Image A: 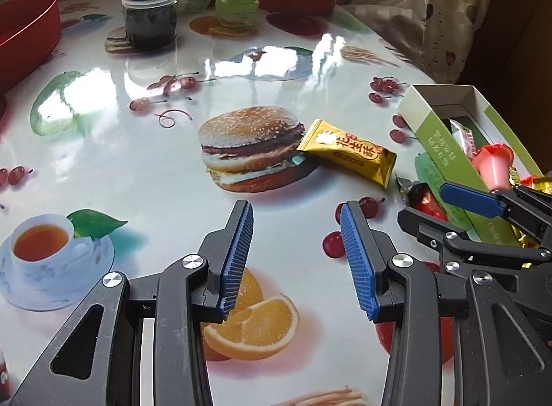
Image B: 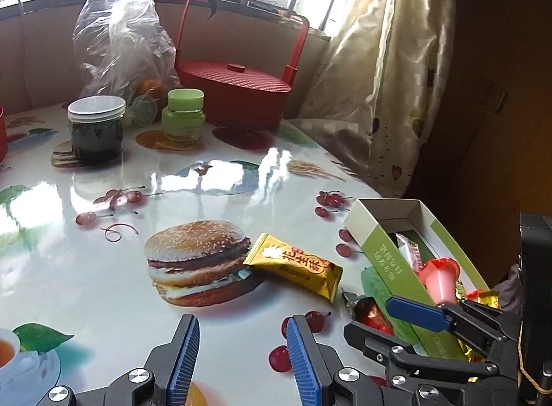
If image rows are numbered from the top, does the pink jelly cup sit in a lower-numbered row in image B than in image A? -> no
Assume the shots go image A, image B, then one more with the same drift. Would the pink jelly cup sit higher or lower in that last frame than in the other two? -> lower
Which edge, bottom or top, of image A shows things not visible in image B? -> bottom
